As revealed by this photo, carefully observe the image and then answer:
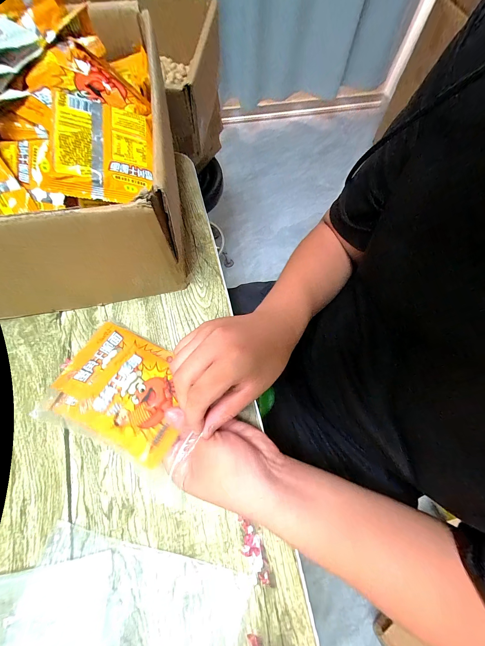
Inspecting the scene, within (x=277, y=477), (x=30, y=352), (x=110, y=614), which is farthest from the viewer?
(x=30, y=352)

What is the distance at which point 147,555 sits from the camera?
25.9 centimetres

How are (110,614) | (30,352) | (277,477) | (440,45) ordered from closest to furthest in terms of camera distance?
(277,477) → (110,614) → (30,352) → (440,45)

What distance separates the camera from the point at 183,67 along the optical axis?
2.083 feet

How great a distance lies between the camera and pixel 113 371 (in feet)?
0.916

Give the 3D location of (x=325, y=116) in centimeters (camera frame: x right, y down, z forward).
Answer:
(58.5, -146.5, 177.3)

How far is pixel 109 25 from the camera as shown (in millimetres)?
374

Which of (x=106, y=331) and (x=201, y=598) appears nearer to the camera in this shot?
(x=201, y=598)

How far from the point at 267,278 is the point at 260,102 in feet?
4.514

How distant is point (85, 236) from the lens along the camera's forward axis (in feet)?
0.761

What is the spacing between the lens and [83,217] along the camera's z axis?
21.2cm

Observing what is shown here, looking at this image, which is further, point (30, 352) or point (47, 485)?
point (30, 352)

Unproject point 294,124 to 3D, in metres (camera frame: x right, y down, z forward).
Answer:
(0.364, -1.388, 1.752)

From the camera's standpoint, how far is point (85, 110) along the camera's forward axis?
0.829 ft

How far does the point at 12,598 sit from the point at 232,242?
127.0 centimetres

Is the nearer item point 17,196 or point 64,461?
point 17,196

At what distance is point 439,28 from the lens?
1007mm

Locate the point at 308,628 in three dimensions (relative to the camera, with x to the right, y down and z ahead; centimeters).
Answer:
(6.4, 29.4, 24.1)

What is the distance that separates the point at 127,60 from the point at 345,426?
616 mm

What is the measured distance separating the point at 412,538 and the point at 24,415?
434 mm

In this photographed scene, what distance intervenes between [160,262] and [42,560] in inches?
13.07

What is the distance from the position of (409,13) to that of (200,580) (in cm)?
224.1

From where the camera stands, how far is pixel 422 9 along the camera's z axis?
4.105ft
